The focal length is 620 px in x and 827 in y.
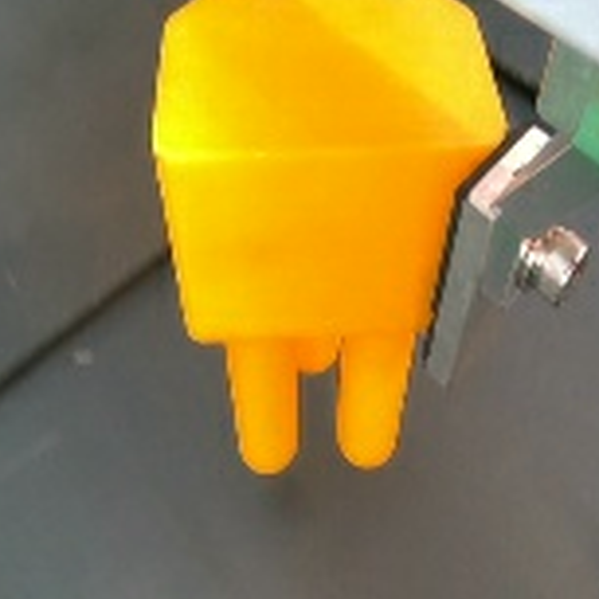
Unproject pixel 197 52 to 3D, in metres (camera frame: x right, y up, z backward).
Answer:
(-0.021, 0.038, -0.129)

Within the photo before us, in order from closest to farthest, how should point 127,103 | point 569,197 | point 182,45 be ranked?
point 569,197 < point 182,45 < point 127,103

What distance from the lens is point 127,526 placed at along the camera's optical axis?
223 millimetres

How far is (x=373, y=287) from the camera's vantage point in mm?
136

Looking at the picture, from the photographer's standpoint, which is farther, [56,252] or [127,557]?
[56,252]

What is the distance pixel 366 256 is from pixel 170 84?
4.7 cm

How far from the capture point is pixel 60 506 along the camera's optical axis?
228 millimetres

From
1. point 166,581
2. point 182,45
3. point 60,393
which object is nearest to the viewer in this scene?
point 182,45

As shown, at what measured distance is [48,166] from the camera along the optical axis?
258mm

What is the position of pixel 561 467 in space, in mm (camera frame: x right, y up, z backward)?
(99, -48, -228)

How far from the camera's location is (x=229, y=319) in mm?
140

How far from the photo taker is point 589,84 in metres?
0.093

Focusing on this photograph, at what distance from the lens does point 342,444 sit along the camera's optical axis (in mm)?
191

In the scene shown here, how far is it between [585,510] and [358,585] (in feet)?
0.282

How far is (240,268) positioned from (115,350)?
0.151 metres

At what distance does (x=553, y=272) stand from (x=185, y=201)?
68 mm

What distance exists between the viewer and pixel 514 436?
23.5cm

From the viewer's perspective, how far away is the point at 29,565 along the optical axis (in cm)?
21.6

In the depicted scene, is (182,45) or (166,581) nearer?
(182,45)

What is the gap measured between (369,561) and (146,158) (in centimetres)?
16.3

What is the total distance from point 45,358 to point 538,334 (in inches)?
8.29

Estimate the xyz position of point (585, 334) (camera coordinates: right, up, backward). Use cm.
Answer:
(12.1, -1.1, -25.8)

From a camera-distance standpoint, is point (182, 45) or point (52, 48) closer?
point (182, 45)
